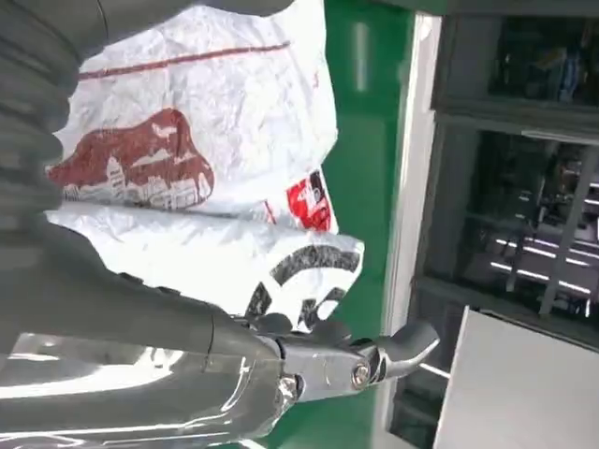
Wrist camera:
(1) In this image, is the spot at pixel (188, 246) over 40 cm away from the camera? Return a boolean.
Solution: false
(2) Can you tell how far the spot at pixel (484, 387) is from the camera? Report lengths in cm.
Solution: 266.4 cm
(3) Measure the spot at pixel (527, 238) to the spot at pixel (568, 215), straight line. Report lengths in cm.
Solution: 27.5 cm
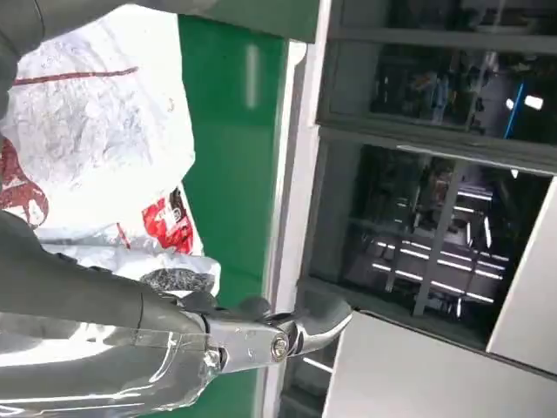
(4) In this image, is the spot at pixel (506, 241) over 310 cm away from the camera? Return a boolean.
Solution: false
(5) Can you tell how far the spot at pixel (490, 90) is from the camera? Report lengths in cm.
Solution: 228.6 cm
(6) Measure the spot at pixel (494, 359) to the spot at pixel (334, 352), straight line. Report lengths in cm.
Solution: 106.5 cm
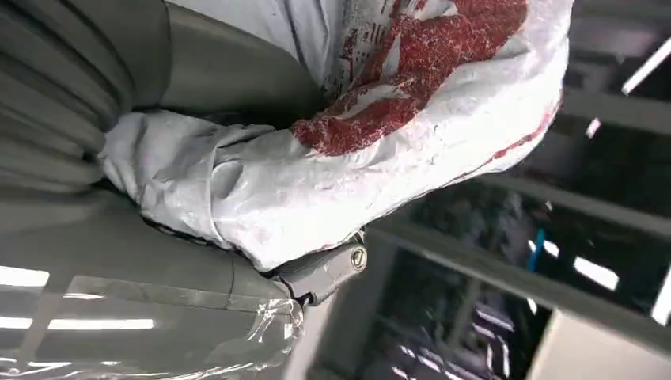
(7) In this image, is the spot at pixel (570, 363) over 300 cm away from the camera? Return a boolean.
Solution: false
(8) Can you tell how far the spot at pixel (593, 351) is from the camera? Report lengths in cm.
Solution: 196.8 cm
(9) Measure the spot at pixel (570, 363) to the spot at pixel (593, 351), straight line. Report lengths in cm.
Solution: 14.6 cm
